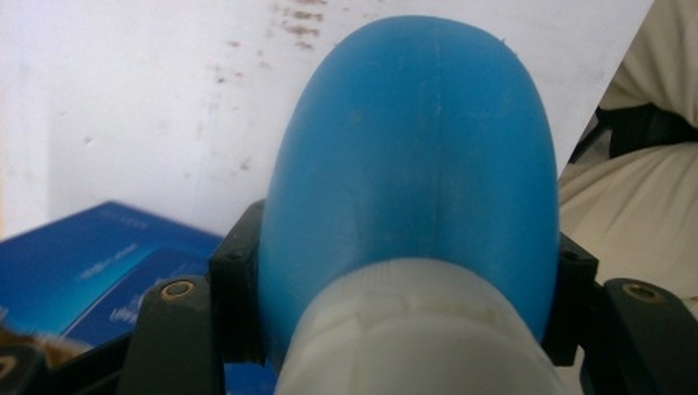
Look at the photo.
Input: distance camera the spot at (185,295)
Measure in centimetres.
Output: 7cm
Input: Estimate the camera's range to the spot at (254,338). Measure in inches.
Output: 3in
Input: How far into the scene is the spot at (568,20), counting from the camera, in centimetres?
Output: 25cm
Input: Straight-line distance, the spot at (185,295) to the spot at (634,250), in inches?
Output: 19in
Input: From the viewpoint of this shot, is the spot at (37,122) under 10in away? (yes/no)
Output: no
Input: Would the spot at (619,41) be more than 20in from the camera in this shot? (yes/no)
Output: no
